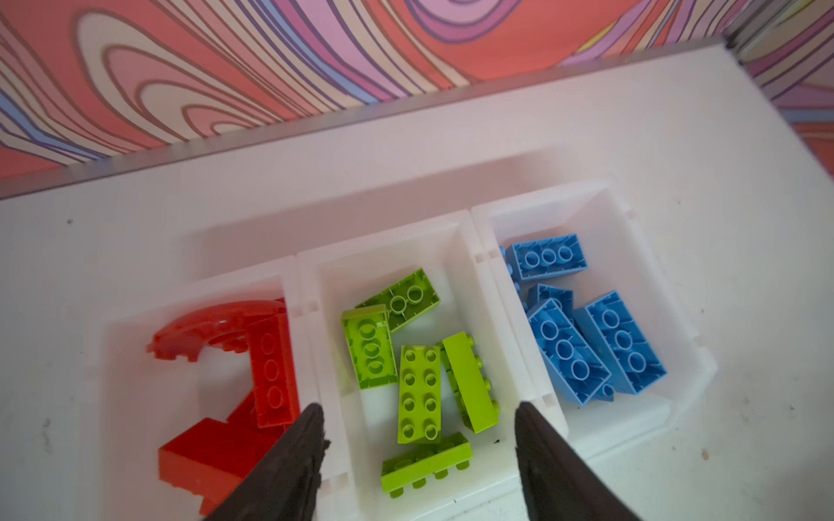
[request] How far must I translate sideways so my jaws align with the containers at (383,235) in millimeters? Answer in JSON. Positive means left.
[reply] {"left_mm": 22}
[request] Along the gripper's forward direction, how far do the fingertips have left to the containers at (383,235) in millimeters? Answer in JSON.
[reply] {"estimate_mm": 122}
